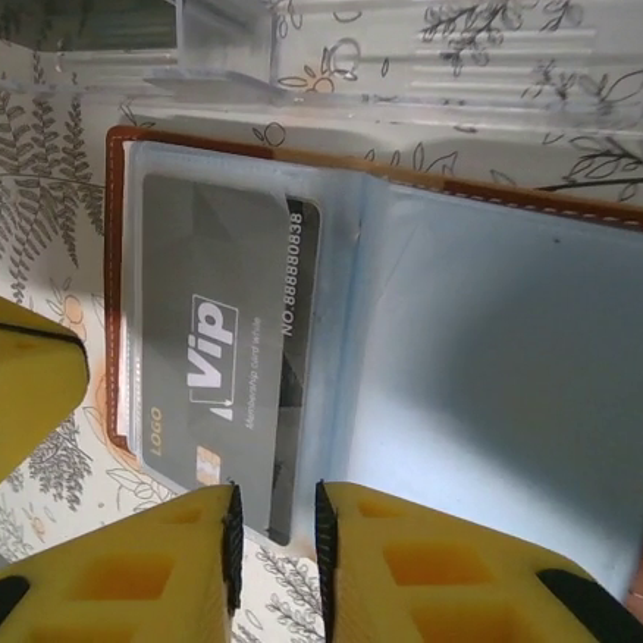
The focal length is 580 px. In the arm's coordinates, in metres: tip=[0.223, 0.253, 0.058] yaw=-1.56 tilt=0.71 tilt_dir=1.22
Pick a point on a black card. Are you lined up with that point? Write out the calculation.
Black card: at (216, 336)
Spot straight below the gripper: (379, 434)
Gap right in the picture ≈ -0.046 m
Gap up in the picture ≈ 0.013 m
Picture right, in the arm's axes = (cos(yaw), sin(yaw)) = (cos(-1.56), sin(-1.56)) = (0.011, -1.000)
Picture up, in the arm's axes = (-sin(yaw), cos(yaw)) = (1.000, 0.011)
Move = gap right × picture right + gap up × picture up = -0.046 × (0.011, -1.000) + 0.013 × (1.000, 0.011) = (0.012, 0.046) m
New position = tip + move = (0.223, 0.253) + (0.012, 0.046) = (0.235, 0.299) m
Length of the move = √(0.012² + 0.046²) = 0.048 m
Lined up (within 0.02 m)? 0.048 ≥ 0.02, so no
